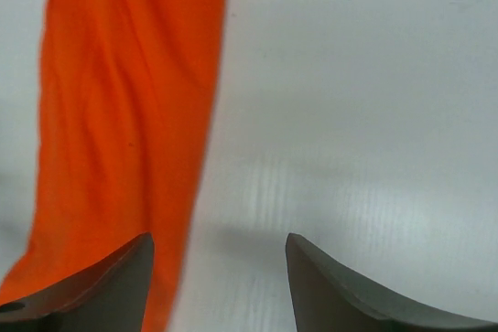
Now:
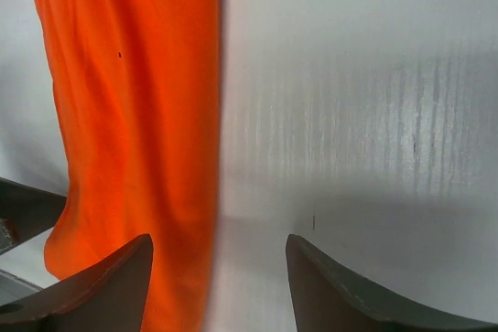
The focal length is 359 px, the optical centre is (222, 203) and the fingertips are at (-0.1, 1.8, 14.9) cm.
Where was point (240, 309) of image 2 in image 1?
out of view
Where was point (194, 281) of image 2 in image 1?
[162, 319]
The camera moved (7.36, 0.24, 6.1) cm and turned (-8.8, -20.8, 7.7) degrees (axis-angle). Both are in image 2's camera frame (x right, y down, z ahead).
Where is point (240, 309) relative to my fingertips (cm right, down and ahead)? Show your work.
Match in image 1: out of view, so can't triangulate
Estimated depth ≈ 18.3 cm
Right of the camera = (x - centre x) · depth / focal length = (240 - 222) · 18.3 / 359 = 0.9 cm
Down from the camera = (y - centre y) · depth / focal length = (309 - 203) · 18.3 / 359 = 5.4 cm
From the fingertips = (right, down, depth) - fingertips = (0.9, 5.4, 18.3) - (-0.1, 1.8, 14.9) = (1.0, 3.6, 3.4) cm
Between the fingers? no
